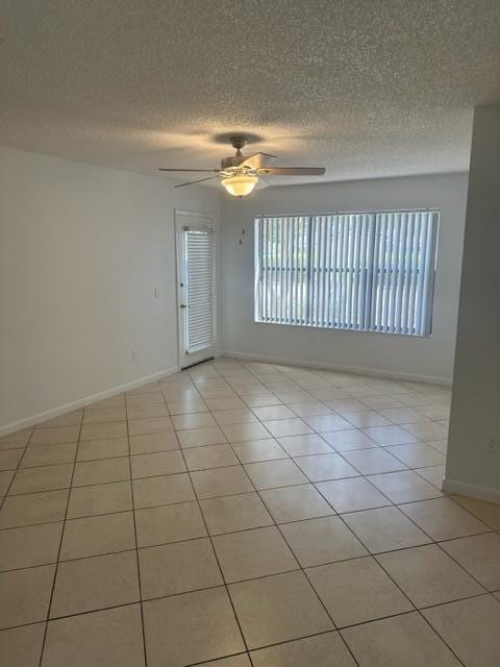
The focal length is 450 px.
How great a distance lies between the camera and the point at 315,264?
5859 millimetres

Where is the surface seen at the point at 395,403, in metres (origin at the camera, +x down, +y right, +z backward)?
(0.73, 1.52, -4.71)

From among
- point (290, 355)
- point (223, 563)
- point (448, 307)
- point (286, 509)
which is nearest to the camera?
point (223, 563)

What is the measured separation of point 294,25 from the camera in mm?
1668

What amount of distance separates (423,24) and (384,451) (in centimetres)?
285

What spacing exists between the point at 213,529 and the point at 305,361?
3.82 m

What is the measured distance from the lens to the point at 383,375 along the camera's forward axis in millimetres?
5660

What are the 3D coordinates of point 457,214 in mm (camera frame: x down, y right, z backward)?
(-1307, 2277, -4945)

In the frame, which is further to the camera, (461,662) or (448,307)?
(448,307)

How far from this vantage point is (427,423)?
13.7 ft

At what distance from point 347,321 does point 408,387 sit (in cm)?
111

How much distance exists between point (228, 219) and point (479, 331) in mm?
4310

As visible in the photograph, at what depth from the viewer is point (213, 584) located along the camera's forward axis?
2.13 meters

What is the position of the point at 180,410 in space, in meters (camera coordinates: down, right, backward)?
(0.76, -0.68, -4.46)

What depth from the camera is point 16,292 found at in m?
3.75

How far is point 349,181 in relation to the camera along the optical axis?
215 inches

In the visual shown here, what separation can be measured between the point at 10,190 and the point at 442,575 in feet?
13.0

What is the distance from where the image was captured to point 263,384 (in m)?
5.37

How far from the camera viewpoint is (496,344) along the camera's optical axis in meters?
2.72

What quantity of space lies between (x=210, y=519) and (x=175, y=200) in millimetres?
3997

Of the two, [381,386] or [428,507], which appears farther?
[381,386]

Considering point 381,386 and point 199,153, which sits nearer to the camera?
point 199,153

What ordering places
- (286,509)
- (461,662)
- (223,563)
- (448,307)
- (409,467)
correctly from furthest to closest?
(448,307) > (409,467) > (286,509) > (223,563) > (461,662)
